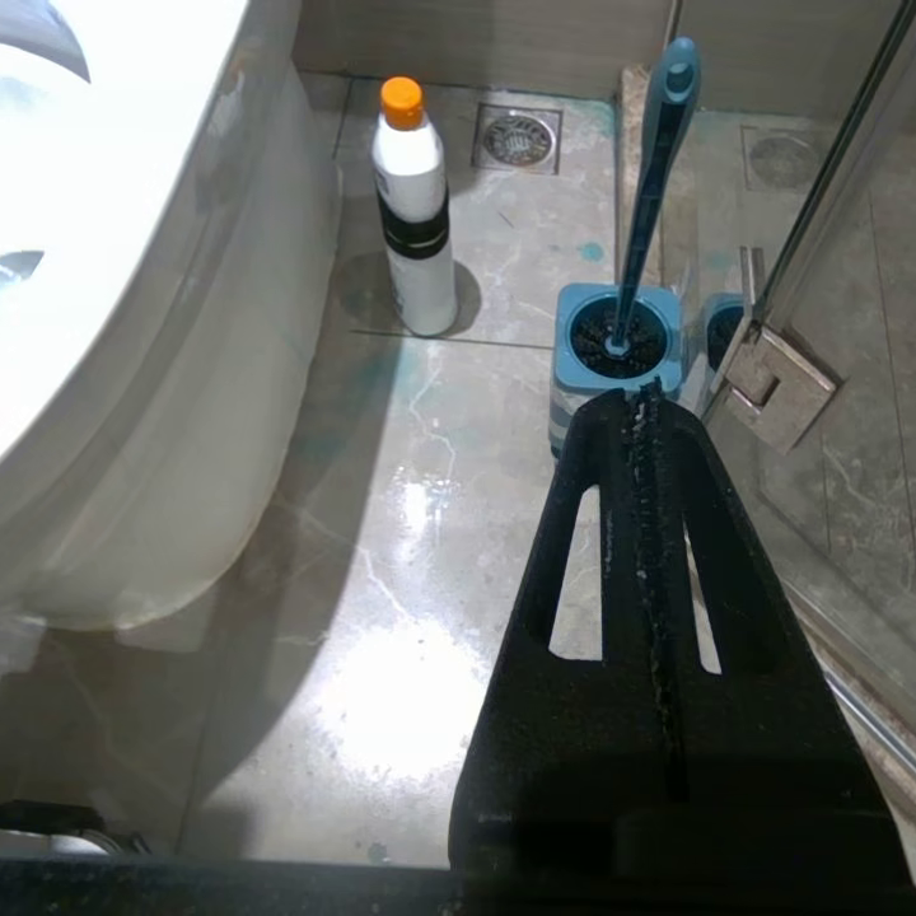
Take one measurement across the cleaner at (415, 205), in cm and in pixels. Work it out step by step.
Real span ≈ 5.8 cm
Endpoints: (380, 211), (447, 201)
Span in pixels = √((447 − 380)² + (211 − 201)²) = 68 px
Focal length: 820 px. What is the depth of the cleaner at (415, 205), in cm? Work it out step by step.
Depth = focal length × real span / span in pixels = 820 × 5.8 / 68 = 69.9 cm
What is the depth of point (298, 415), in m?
0.795
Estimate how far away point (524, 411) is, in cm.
82.1
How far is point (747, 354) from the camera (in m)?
0.491
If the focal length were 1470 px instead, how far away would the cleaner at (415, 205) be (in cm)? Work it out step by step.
Depth = focal length × real span / span in pixels = 1470 × 5.8 / 68 = 125.4 cm
